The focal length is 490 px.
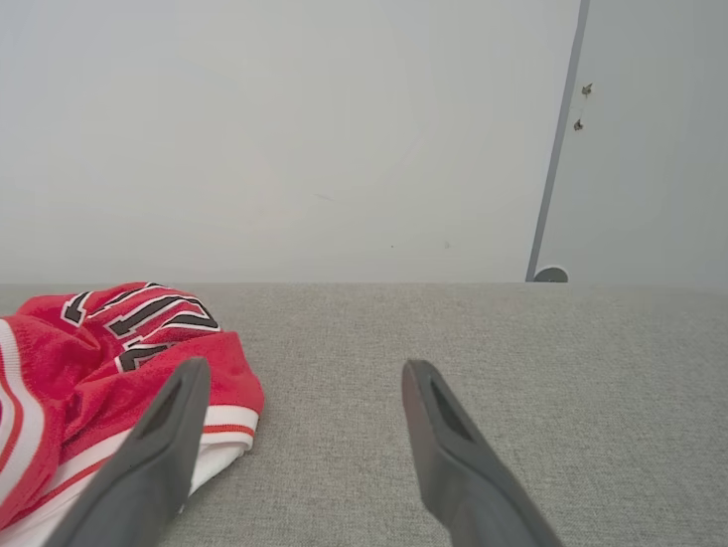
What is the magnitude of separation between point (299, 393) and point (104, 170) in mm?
438

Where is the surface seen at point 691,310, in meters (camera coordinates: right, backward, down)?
(0.241, -0.389, 0.029)

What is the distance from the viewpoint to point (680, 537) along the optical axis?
202mm

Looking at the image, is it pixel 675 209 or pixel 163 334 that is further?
pixel 675 209

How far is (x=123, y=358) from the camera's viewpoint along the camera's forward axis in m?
0.225

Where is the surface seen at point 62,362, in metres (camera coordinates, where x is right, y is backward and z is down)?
(-0.144, -0.217, 0.042)

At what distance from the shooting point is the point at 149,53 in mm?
516

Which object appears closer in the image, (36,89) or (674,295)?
(674,295)

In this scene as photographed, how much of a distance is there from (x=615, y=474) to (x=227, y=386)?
0.184 m

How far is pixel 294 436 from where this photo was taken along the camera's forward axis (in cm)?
23.7

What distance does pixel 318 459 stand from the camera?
0.738ft

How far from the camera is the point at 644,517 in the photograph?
0.210 meters

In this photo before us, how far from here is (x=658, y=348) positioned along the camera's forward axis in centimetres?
33.3

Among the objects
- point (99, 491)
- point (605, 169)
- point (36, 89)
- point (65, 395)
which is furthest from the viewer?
point (605, 169)

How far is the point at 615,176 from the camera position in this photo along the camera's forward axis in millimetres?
641

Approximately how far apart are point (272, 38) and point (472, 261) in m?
0.333

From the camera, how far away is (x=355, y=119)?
1.815 feet

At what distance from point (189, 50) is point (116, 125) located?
11.7cm

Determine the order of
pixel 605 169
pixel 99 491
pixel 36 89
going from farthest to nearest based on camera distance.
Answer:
pixel 605 169
pixel 36 89
pixel 99 491

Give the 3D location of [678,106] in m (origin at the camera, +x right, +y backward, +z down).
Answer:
(0.352, -0.611, -0.185)

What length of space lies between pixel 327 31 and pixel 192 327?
0.388 meters

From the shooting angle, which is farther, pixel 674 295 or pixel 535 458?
pixel 674 295

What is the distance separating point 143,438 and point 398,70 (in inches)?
20.51
